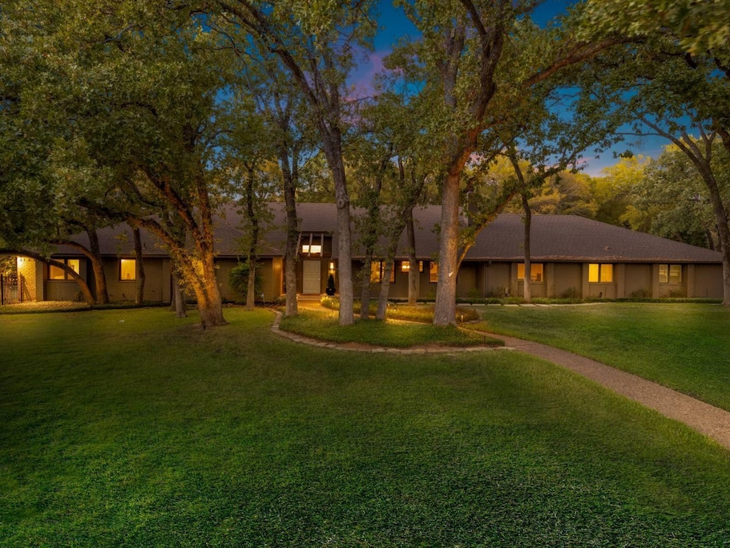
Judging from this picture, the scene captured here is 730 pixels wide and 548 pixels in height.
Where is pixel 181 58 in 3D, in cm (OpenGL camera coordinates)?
(-506, 593, -1173)

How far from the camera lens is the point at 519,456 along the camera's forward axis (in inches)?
189

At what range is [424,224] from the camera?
27182 mm

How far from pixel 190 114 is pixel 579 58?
1042 cm

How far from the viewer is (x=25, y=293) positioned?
72.9ft

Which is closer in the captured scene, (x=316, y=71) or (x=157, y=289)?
(x=316, y=71)

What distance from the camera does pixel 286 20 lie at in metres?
11.3

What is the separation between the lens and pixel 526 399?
6882 millimetres

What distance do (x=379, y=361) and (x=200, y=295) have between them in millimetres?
7436

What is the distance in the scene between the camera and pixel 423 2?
9421 millimetres

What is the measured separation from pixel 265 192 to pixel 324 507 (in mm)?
16325

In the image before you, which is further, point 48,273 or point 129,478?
point 48,273

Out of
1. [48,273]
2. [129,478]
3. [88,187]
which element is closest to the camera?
[129,478]

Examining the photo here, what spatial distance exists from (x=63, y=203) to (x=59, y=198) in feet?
0.30

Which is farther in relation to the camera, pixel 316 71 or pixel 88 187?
pixel 316 71

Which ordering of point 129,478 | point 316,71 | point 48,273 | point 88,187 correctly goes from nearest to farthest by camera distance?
point 129,478 → point 88,187 → point 316,71 → point 48,273

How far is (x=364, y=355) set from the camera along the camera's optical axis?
9.95m

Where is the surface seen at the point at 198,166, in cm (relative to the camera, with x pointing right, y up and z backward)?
(-489, 314, -1249)

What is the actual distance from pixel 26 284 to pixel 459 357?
78.1ft

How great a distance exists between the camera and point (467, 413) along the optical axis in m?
6.16

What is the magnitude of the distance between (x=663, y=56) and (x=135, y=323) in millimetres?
20561

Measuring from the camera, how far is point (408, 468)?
451 cm

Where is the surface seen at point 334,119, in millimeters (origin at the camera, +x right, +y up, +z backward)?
(-914, 4587, -12804)
